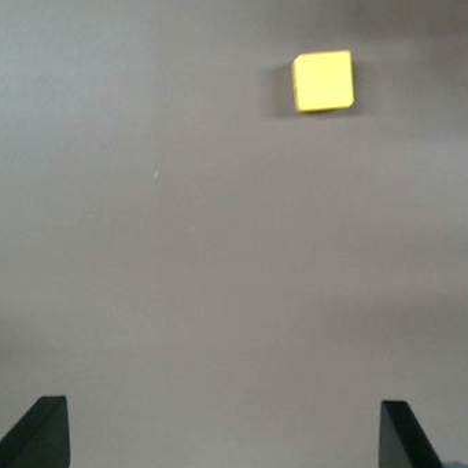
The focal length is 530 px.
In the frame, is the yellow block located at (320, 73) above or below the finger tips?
above

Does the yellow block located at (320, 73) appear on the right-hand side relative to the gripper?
yes

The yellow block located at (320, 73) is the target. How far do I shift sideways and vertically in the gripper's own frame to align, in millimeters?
65 to the right and 155 up

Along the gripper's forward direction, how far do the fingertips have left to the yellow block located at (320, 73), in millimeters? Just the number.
338

